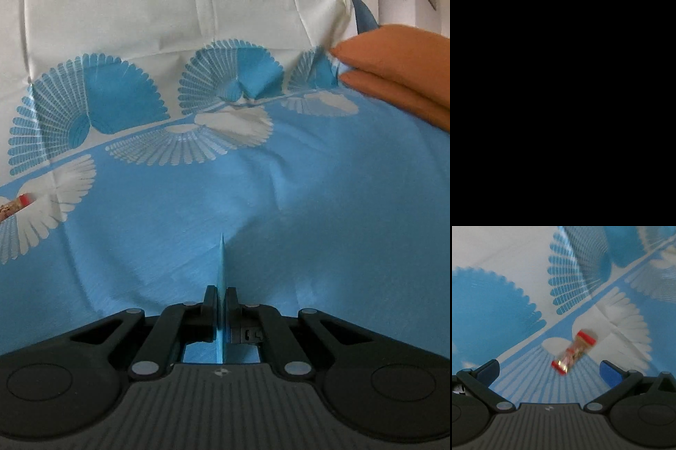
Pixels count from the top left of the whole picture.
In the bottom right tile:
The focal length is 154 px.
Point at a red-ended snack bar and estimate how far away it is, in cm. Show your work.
Location: (574, 352)
Opposite edges: (557, 371), (589, 335)
Apparent size = sqrt((589 - 557)**2 + (371 - 335)**2) = 48 px
True size ~ 7.0 cm
Depth = focal length * true size / apparent size = 154 * 7.0 / 48 = 22.5 cm
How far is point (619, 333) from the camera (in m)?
0.220
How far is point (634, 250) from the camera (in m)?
0.270
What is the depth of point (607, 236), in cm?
23.0
